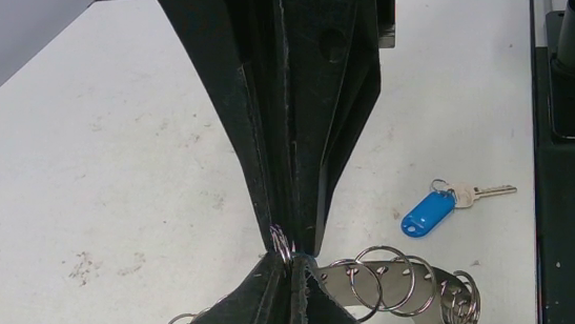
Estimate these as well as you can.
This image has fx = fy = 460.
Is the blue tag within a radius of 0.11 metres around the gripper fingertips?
no

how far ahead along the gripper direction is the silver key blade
0.150 metres

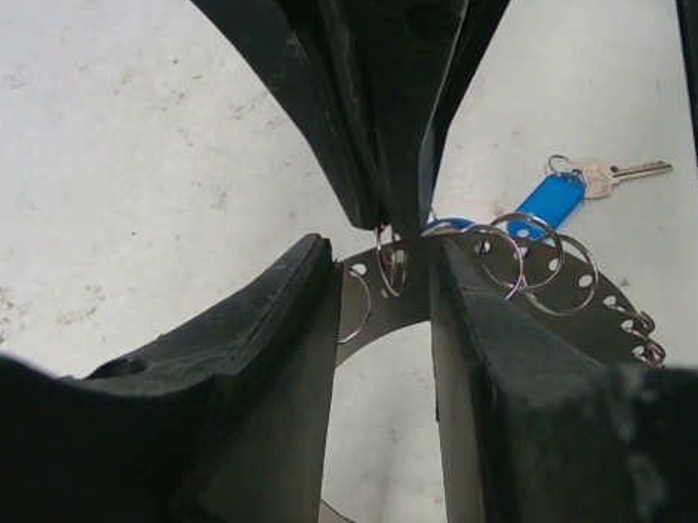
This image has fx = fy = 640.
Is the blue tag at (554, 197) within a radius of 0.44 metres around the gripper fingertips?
yes

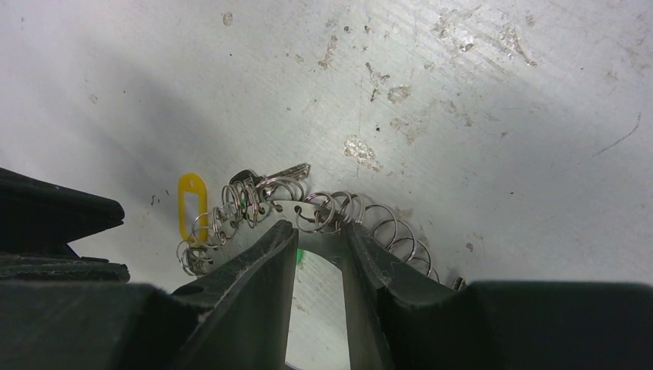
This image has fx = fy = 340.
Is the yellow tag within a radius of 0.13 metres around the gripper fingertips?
yes

